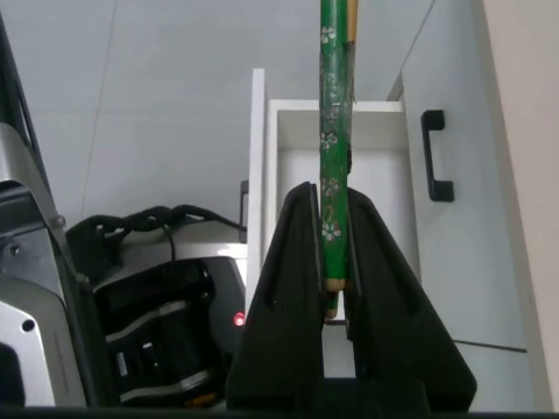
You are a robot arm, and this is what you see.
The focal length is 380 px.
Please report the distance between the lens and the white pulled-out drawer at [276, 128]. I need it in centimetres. Somewhere near 59.1 cm.
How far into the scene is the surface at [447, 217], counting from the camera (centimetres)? Maybe 36.2 cm.
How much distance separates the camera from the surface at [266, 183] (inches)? Somewhere near 22.0 in.
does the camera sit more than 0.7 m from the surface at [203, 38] Yes
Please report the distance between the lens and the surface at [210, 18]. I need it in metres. Approximately 1.243 m.
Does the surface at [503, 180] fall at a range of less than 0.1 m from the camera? No
